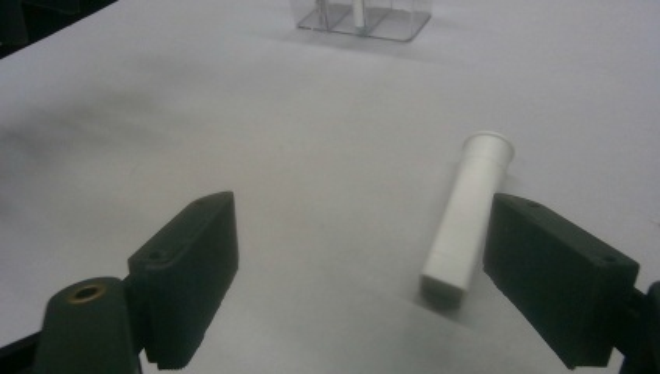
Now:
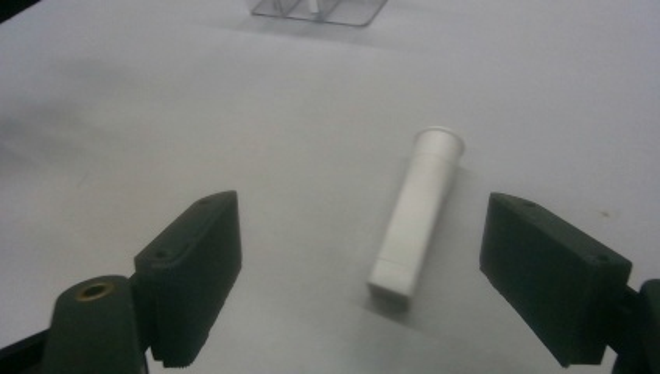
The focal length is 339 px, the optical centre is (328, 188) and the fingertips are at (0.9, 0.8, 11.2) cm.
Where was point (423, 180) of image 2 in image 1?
[475, 181]
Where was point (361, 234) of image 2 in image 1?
[409, 232]
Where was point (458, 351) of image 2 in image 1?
[513, 350]
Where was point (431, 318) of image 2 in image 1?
[483, 316]
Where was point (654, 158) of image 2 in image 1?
out of view
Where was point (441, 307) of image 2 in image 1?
[493, 306]
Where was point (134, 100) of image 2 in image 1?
[187, 98]
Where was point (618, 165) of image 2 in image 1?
out of view
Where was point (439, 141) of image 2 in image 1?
[490, 144]
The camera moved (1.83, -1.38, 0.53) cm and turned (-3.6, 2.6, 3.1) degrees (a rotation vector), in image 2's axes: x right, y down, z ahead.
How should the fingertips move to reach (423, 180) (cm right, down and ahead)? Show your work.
Same point in image 1: (475, 181)
Lens distortion: small
Corrected for the turn = (475, 181) rotated by (3.6, -2.6, -3.1) degrees = (456, 153)
Shift in x = 456 - 423 = 33 px
Pixels from centre = 456 - 328 = 128 px
Depth = (focal length × move right - pixels from centre × move ahead) / shift = (339 × 1.83 - 128 × 0.53) / 33 = (620.37 - 67.84) / 33 = 552.53 / 33 = 16.7 cm
Right of the camera = (x - centre x) × depth / focal length = (423 - 328) × 16.7 / 339 = 4.7 cm
Down from the camera = (y - centre y) × depth / focal length = (180 - 188) × 16.7 / 339 = -0.4 cm
Offset = (right, down, depth) - fingertips = (4.7, -0.4, 16.7) - (0.9, 0.8, 11.2) = (3.8, -1.2, 5.5) cm
Between the fingers? no
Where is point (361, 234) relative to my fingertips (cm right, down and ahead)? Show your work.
Same point in image 1: (409, 232)
Lens distortion: small
Corrected for the turn = (409, 232) rotated by (3.6, -2.6, -3.1) degrees = (394, 206)
Shift in x = 394 - 361 = 33 px
Pixels from centre = 394 - 328 = 66 px
Depth = (focal length × move right - pixels from centre × move ahead) / shift = (339 × 1.83 - 66 × 0.53) / 33 = (620.37 - 34.98) / 33 = 585.39 / 33 = 17.7 cm
Right of the camera = (x - centre x) × depth / focal length = (361 - 328) × 17.7 / 339 = 1.7 cm
Down from the camera = (y - centre y) × depth / focal length = (234 - 188) × 17.7 / 339 = 2.4 cm
Offset = (right, down, depth) - fingertips = (1.7, 2.4, 17.7) - (0.9, 0.8, 11.2) = (0.8, 1.6, 6.5) cm
Between the fingers? no
